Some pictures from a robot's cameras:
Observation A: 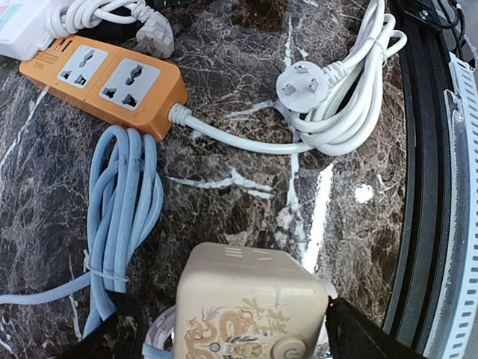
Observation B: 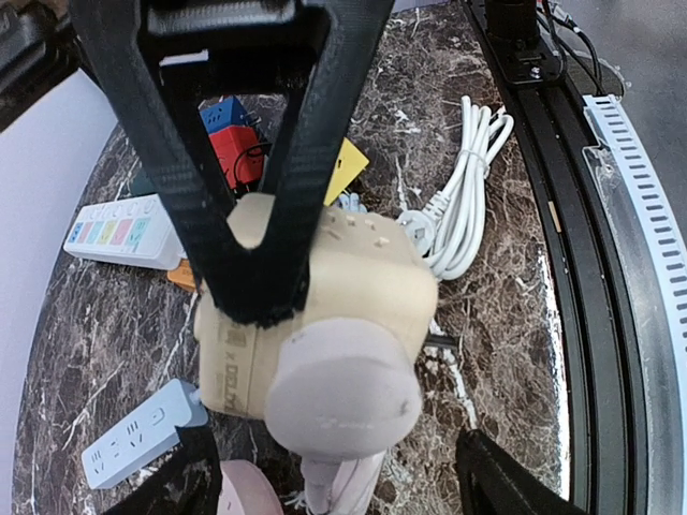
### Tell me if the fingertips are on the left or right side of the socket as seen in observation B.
right

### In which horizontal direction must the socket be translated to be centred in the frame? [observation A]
right

